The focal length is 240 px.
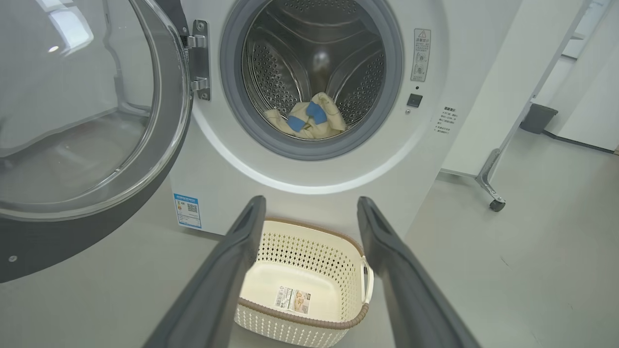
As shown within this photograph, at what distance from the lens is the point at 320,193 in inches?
20.62

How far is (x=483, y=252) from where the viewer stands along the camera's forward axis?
79.8 centimetres

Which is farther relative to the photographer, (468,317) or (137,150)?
(468,317)

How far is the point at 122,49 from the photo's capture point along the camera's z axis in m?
0.262

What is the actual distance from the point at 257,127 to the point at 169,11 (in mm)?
229

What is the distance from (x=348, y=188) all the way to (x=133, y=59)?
1.348 ft

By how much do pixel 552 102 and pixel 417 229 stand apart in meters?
3.163

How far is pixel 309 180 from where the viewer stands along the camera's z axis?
529 mm

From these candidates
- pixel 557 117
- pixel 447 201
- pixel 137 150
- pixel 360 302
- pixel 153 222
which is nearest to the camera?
pixel 137 150

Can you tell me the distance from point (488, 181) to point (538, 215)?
0.252 meters

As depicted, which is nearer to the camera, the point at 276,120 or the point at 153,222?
the point at 276,120

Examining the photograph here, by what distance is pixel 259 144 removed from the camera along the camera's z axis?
502mm

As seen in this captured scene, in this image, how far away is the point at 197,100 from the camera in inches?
18.08

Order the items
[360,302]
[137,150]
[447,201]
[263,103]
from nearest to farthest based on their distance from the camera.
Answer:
[137,150], [360,302], [263,103], [447,201]

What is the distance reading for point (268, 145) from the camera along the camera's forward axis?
49.6cm

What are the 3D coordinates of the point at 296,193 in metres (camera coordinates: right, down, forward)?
(-0.029, 0.044, 0.531)

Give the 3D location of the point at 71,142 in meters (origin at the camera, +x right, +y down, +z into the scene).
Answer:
(-0.261, -0.034, 0.251)

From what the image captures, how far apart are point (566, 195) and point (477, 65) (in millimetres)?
1574

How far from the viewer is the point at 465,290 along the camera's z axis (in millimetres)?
653

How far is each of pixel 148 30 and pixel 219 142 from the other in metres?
0.252

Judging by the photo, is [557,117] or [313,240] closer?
[313,240]

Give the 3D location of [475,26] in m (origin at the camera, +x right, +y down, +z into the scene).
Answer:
(0.242, -0.216, 0.330)

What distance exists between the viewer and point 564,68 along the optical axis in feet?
7.981
